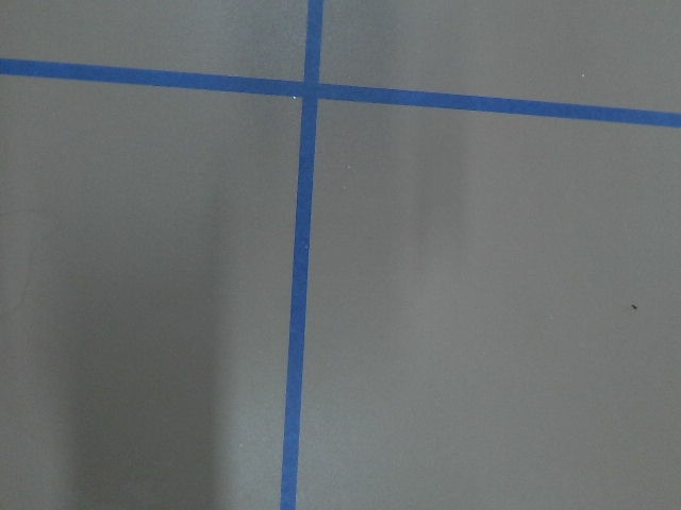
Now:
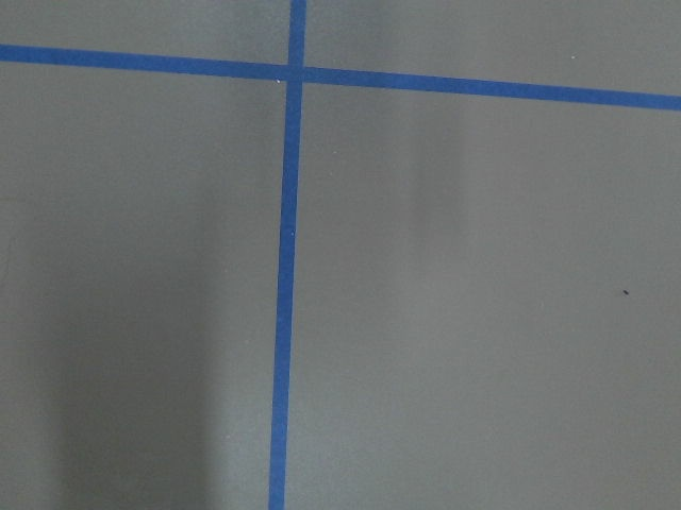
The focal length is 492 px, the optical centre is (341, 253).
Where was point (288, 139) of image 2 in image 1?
[303, 154]
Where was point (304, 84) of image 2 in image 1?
[320, 100]
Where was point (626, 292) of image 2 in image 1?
[634, 307]
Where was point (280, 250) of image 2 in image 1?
[294, 262]
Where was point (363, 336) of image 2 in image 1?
[374, 347]
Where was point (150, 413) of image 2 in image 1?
[165, 421]
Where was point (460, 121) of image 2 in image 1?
[471, 137]
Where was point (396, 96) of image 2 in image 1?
[409, 112]
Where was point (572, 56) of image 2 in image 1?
[581, 75]
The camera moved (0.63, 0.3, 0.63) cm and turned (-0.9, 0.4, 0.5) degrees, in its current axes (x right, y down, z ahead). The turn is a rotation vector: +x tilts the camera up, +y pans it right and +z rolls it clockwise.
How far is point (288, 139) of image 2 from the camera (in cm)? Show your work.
Same point in image 1: (303, 154)
Lens distortion: small
Corrected for the turn = (303, 154) rotated by (0.9, -0.4, -0.5) degrees = (299, 146)
Shift in x = 299 - 288 = 11 px
Pixels from centre = 299 - 341 = -42 px
Depth = (focal length * move right - pixels from centre * move ahead) / shift = (492 * 0.63 - (-42) * 0.63) / 11 = (309.96 - (-26.46)) / 11 = 336.42 / 11 = 30.6 cm
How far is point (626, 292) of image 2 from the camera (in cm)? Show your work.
Same point in image 1: (634, 307)
Lens distortion: small
Corrected for the turn = (634, 307) rotated by (0.9, -0.4, -0.5) degrees = (629, 296)
Shift in y = 296 - 292 = 4 px, too small to triangulate
Depth by eye: about 33.7 cm
